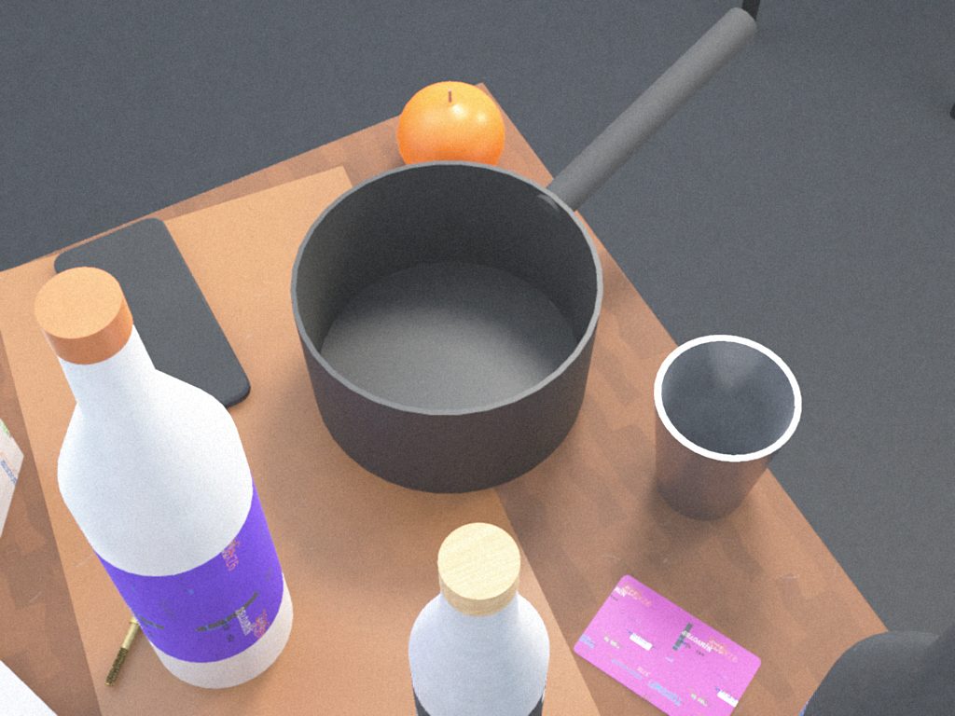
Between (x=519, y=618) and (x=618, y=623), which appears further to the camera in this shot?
(x=618, y=623)

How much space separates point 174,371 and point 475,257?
198mm

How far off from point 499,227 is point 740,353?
177 mm

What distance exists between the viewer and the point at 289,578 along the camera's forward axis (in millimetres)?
719

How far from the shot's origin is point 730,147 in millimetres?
2086

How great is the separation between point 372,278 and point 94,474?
0.329 meters

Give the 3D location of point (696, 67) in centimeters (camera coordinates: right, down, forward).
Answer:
(12.8, -17.1, 76.7)

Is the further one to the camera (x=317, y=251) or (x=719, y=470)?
(x=317, y=251)

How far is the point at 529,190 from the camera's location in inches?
29.59

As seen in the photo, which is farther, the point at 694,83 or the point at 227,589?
the point at 694,83

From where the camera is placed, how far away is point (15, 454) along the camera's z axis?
747 millimetres

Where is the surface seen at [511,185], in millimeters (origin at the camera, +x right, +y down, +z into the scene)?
(20, -100, 756)

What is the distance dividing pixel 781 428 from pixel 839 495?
1129 mm

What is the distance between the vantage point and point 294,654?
2.284ft

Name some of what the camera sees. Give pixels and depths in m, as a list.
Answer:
- bottle (163, 493): 0.519 m
- cup (722, 419): 0.742 m

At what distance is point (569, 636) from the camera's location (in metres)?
0.702

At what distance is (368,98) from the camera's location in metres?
2.144

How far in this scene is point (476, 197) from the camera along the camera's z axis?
0.776 m
